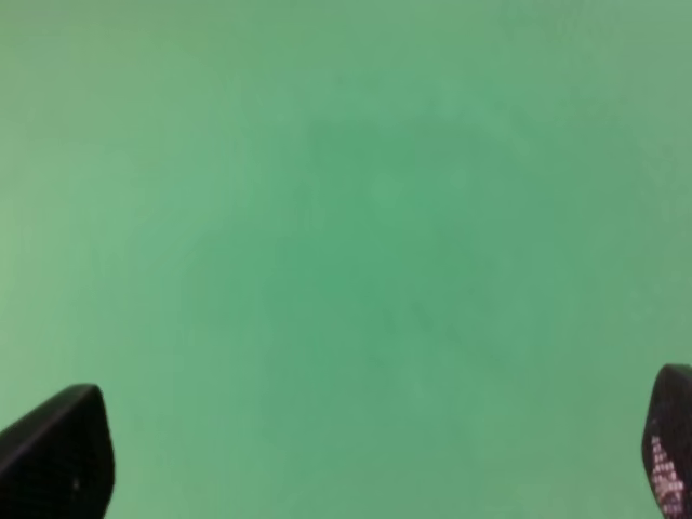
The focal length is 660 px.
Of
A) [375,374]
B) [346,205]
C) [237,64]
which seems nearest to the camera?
[375,374]

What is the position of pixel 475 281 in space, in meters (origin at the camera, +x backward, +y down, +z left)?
(-0.383, 0.015, -0.076)

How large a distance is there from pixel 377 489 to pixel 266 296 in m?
0.125

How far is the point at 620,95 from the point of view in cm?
43.9

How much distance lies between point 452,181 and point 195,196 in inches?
6.50

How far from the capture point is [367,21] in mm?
487

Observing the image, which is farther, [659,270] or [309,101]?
[309,101]

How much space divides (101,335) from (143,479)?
8.8cm

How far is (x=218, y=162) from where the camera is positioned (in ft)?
1.430

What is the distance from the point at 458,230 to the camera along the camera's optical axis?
40.0 cm

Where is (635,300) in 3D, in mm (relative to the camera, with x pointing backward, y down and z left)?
(-371, 25, -163)

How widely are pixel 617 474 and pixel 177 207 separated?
0.294 metres

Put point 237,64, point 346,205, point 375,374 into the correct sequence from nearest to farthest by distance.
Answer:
point 375,374
point 346,205
point 237,64

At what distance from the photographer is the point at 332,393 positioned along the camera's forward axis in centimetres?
35.8

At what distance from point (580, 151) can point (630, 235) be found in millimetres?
65

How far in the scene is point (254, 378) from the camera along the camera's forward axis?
0.364 meters

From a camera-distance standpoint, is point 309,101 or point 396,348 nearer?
point 396,348

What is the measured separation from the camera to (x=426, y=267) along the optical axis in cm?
39.0

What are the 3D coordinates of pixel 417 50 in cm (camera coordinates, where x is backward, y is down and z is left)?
(-47.1, -14.7, -5.2)

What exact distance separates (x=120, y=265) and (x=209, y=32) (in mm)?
196

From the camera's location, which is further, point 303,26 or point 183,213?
point 303,26

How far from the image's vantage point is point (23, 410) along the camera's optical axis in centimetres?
36.5

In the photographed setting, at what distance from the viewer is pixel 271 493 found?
1.101 ft
